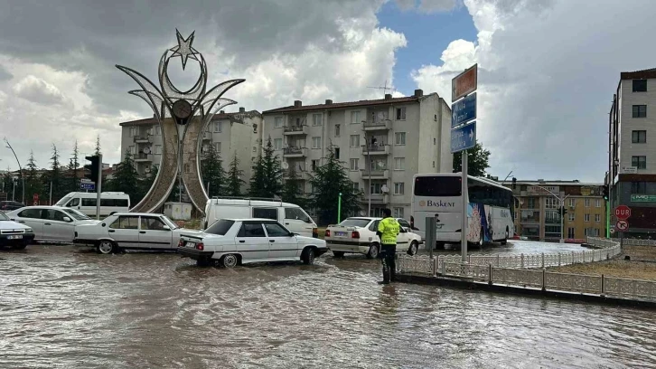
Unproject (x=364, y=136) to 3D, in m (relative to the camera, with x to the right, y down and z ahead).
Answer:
(4.08, -5.39, 62.91)

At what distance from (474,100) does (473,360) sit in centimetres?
971

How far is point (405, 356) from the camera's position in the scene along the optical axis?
7.03 metres

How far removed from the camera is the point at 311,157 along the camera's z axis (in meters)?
68.6

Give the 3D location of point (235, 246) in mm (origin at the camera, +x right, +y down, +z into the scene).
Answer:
(-2651, 1772, 16156)

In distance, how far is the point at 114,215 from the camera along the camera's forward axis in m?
19.4

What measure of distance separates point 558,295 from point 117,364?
32.0 ft

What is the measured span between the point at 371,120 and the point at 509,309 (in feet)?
179

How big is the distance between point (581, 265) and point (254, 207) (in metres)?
12.6

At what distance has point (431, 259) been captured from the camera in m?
14.9

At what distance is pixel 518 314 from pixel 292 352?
17.1ft

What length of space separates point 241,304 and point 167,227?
10.1 meters

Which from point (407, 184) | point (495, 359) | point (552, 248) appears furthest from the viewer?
point (407, 184)

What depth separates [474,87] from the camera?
15328 millimetres

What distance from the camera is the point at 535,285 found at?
1289 cm

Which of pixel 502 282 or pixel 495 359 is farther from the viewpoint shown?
pixel 502 282

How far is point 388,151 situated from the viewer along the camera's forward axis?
6241 cm

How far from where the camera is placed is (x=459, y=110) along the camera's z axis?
1609cm

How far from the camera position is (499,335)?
856cm

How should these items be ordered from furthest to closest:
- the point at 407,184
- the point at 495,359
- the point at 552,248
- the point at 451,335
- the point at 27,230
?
the point at 407,184 → the point at 552,248 → the point at 27,230 → the point at 451,335 → the point at 495,359

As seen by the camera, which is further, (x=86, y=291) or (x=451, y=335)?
(x=86, y=291)

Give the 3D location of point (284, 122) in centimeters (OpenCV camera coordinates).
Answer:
(-550, -776, 7081)
